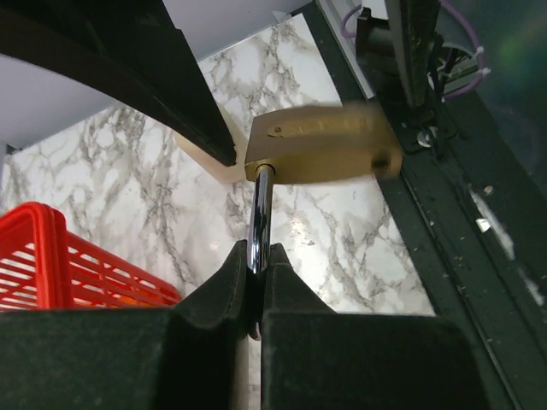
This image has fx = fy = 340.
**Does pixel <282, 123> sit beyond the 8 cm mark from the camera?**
yes

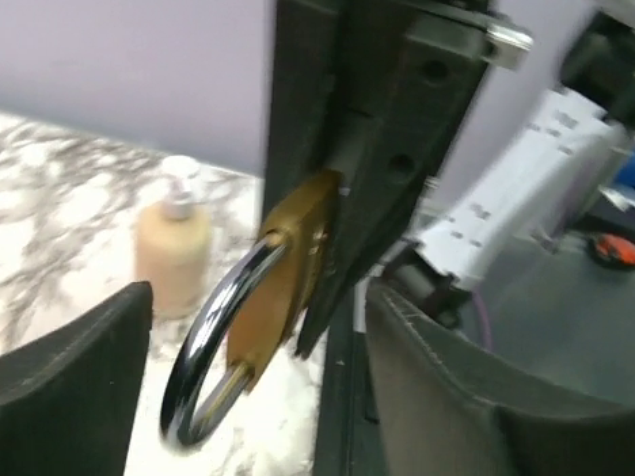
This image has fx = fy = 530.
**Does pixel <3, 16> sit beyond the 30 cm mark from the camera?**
yes

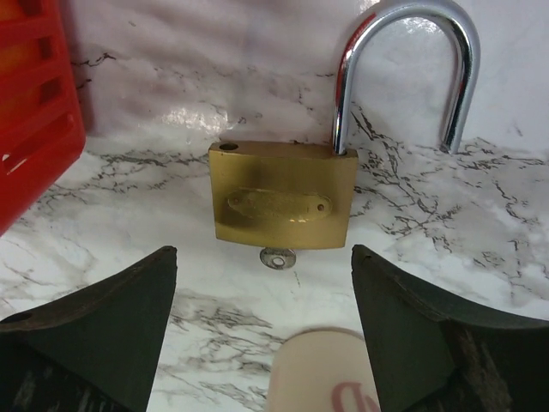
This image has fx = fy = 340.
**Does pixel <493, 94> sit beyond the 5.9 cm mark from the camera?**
yes

